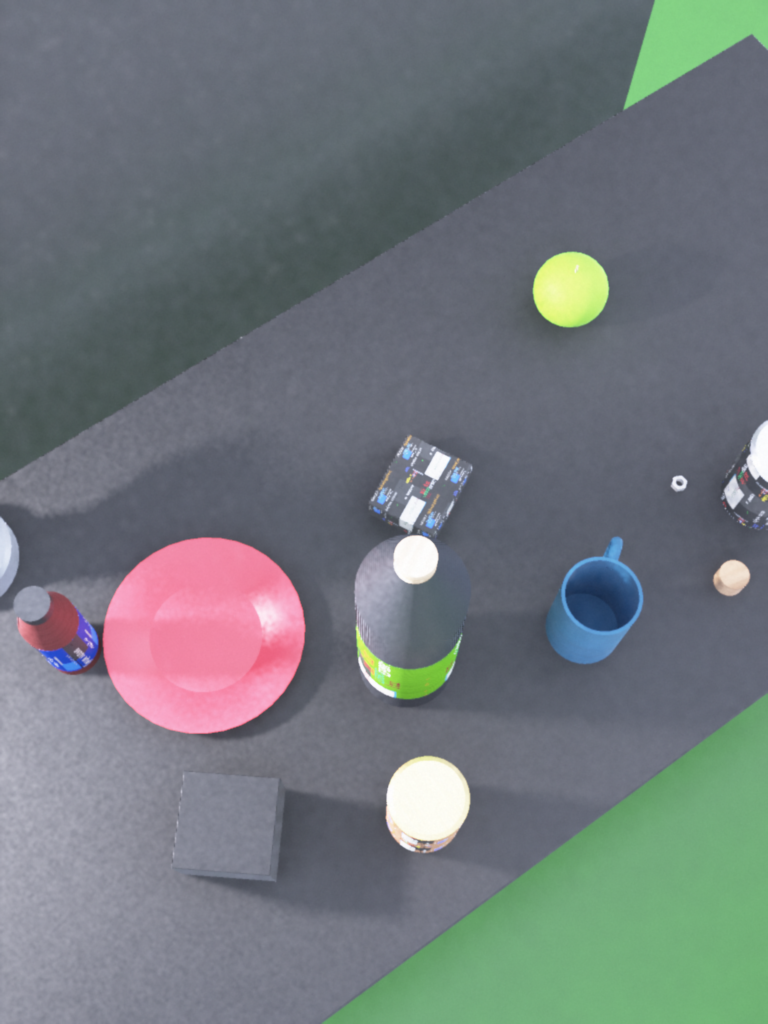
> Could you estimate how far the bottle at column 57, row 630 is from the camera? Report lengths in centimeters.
The depth is 102.5 centimetres.
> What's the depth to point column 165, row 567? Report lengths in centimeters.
Somewhere near 115.7 centimetres.
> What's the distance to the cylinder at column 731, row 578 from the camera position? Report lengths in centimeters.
Around 114.7 centimetres.
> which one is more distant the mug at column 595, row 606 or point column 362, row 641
The mug at column 595, row 606, I'd say.
